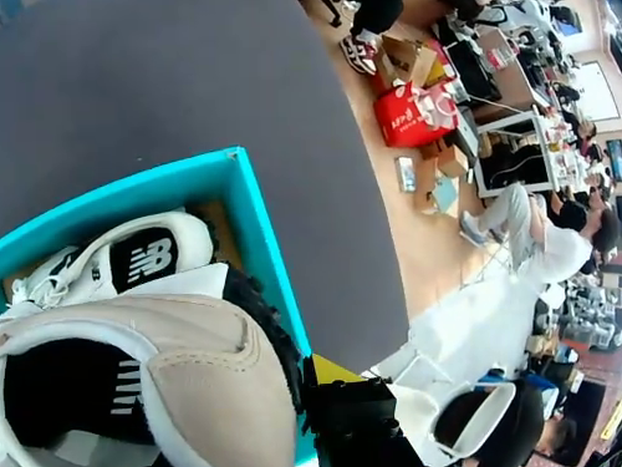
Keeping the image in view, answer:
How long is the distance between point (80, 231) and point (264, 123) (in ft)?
0.87

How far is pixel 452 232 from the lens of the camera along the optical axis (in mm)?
1635

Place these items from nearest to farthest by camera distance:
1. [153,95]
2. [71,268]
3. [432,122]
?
[71,268] < [153,95] < [432,122]

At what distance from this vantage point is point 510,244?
127.6 centimetres

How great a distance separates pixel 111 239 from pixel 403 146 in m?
1.50

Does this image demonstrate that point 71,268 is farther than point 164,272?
No

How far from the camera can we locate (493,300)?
1.92 metres

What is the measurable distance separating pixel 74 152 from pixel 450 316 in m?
2.04

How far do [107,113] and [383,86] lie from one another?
1452 millimetres

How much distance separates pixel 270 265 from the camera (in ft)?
0.65

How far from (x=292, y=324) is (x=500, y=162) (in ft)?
6.97

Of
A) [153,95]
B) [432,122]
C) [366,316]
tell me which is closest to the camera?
[153,95]

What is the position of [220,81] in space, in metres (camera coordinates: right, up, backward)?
(-0.122, 0.219, -0.314)

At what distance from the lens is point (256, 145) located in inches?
13.08

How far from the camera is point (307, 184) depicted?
360mm

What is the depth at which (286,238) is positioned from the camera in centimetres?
34.4

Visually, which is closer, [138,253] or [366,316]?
[138,253]

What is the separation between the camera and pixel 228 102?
0.32 m

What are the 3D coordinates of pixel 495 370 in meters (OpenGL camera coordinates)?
(1.903, -1.298, -1.890)

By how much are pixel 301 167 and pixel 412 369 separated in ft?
5.21

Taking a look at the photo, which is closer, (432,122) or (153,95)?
(153,95)

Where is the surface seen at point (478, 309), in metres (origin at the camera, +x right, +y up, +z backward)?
(1.400, -0.587, -1.794)

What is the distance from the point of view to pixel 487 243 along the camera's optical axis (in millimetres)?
1708
